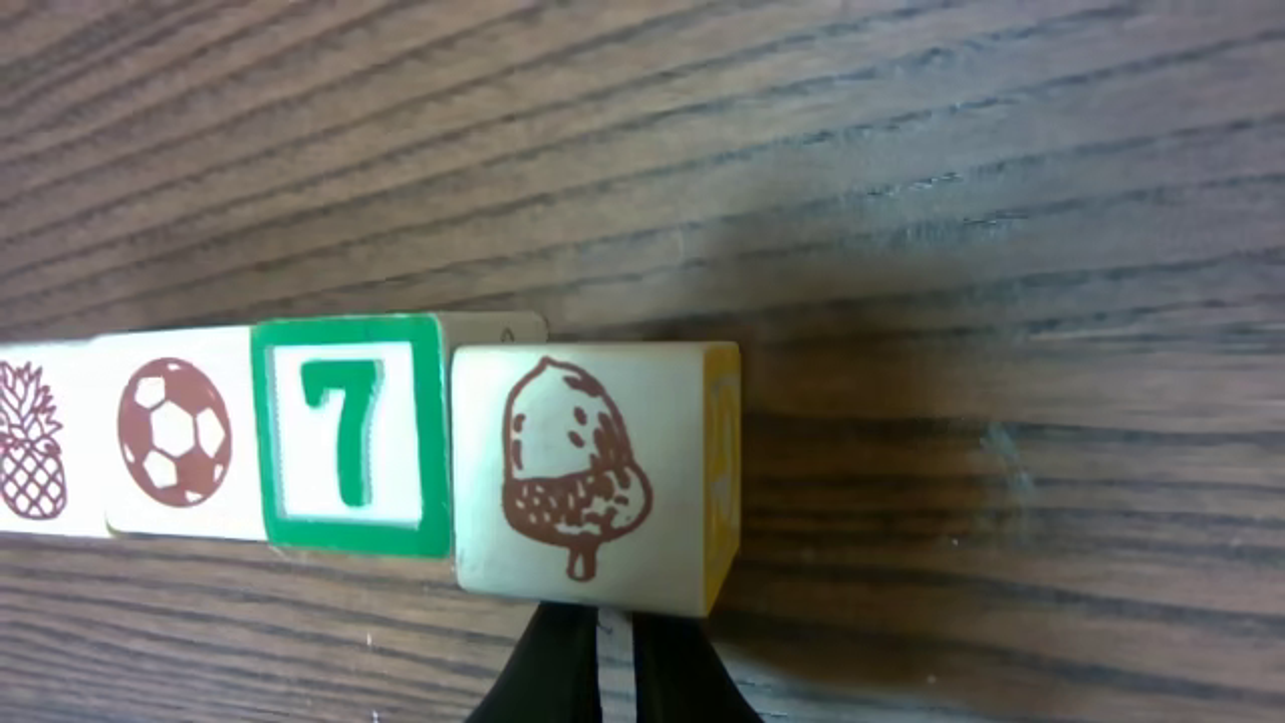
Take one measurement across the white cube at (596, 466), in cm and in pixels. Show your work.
Physical size ≈ 2.9 cm
Endpoints: (596, 344), (596, 603)
Size in the image = 603 − 344 = 259 px
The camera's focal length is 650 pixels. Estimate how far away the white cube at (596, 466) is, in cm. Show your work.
Depth = focal length × physical size ÷ size in the image = 650 × 2.9 ÷ 259 = 7.3 cm
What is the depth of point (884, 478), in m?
0.093
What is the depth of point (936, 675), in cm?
9.2
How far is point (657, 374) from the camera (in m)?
0.070
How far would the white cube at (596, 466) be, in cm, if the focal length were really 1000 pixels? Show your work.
Depth = focal length × physical size ÷ size in the image = 1000 × 2.9 ÷ 259 = 11.2 cm
